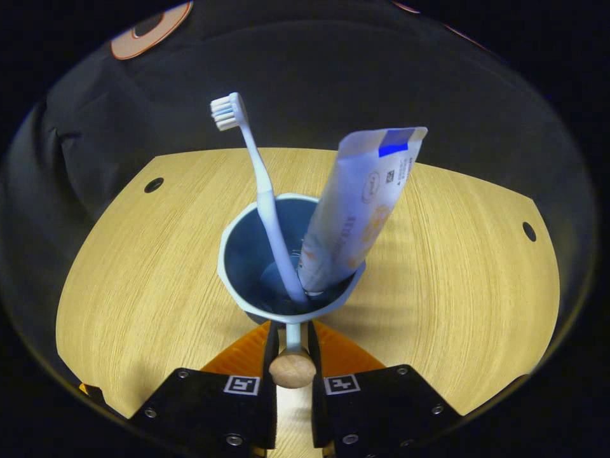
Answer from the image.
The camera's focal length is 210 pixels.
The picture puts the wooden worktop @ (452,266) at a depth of 20.0 cm.
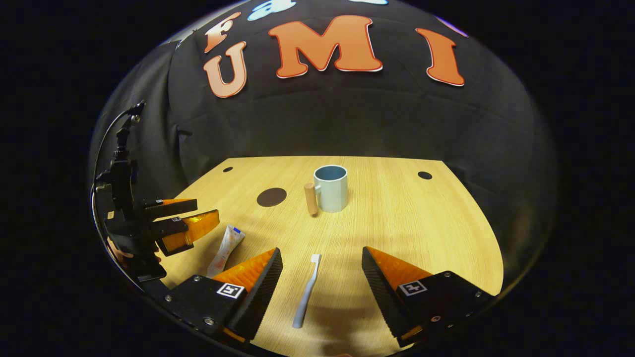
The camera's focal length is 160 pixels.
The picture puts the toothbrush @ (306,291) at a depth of 20.5 cm.
